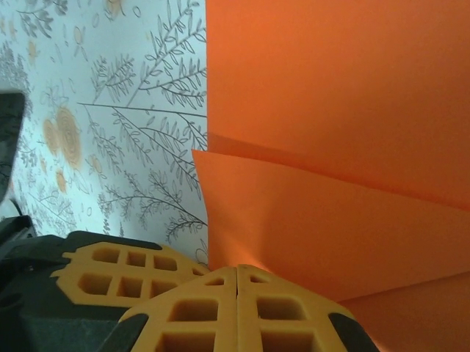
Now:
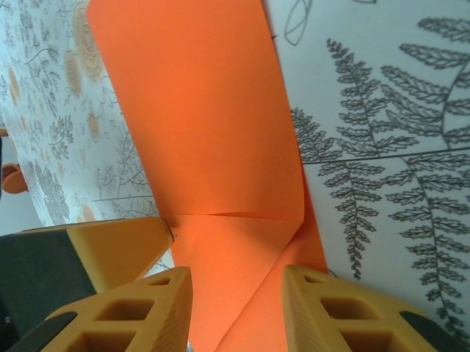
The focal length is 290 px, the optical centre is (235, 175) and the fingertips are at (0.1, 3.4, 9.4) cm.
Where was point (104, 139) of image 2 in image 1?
[130, 17]
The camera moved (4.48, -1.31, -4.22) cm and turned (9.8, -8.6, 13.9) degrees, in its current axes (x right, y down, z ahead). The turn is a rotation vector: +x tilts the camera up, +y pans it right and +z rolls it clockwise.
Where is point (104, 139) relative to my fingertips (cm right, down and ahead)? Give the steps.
Same point in image 1: (130, 17)
Lens distortion: small
With the camera's turn undone = (130, 17) rotated by (-9.8, 8.6, -13.9) degrees = (157, 103)
Disparity in x = 157 - 104 = 53 px
Pixels from centre = 157 - 235 = -78 px
Depth = (focal length × move right - pixels from centre × move ahead) / disparity = (290 × 4.48 - (-78) × (-4.22)) / 53 = (1299.2 - 329.16) / 53 = 970.04 / 53 = 18.3 cm
Right of the camera = (x - centre x) × depth / focal length = (104 - 235) × 18.3 / 290 = -8.3 cm
Down from the camera = (y - centre y) × depth / focal length = (139 - 175) × 18.3 / 290 = -2.3 cm
Offset = (right, down, depth) - fingertips = (-8.3, -2.3, 18.3) - (0.1, 3.4, 9.4) = (-8.4, -5.7, 8.9) cm
Between the fingers? no
